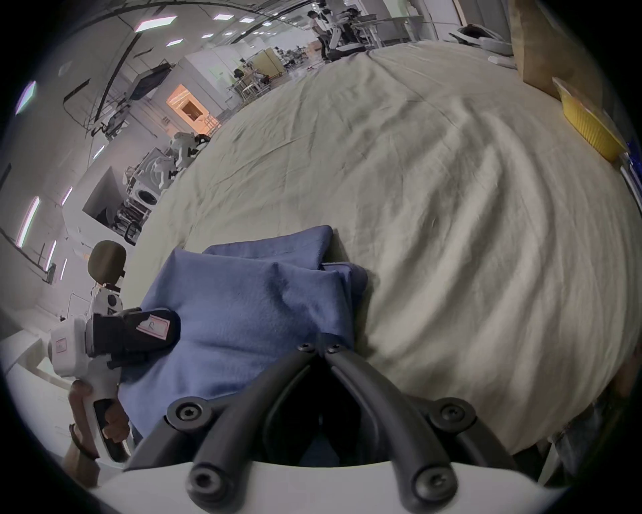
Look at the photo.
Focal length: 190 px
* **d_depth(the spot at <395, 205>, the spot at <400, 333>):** 3 centimeters.
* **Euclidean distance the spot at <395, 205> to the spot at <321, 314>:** 9 centimeters.
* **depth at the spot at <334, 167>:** 17 centimeters.
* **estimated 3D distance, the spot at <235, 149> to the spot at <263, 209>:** 28 centimeters.
